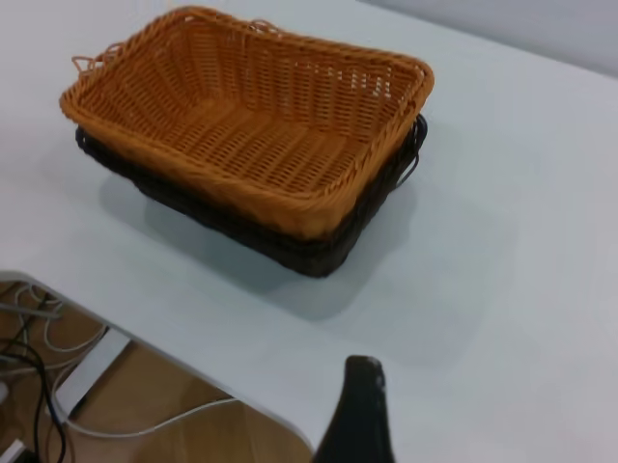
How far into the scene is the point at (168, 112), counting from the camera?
About 0.644 m.
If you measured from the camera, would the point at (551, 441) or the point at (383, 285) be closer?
That's the point at (551, 441).
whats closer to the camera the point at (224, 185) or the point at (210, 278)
The point at (224, 185), by the look of it.
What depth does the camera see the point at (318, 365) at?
Roughly 0.517 m from the viewpoint.
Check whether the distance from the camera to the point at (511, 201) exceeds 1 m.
no
